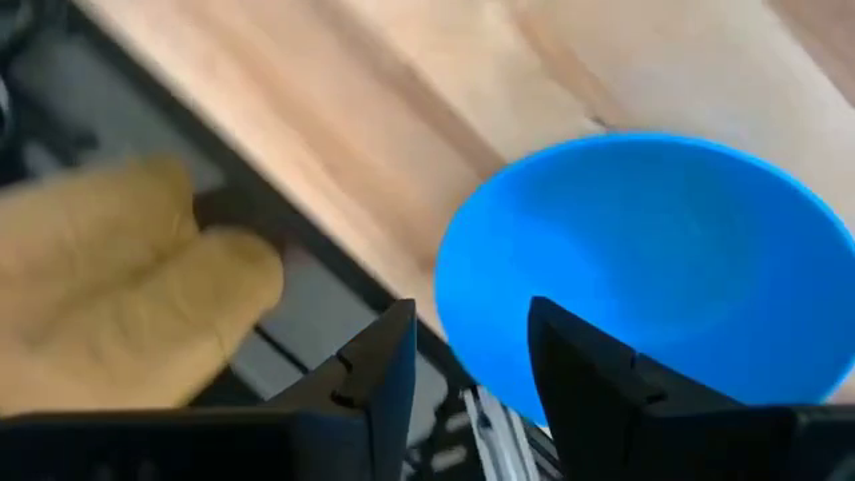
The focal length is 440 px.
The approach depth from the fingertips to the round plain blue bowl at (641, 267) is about 6.7 centimetres.
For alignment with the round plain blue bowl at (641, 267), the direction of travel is right.
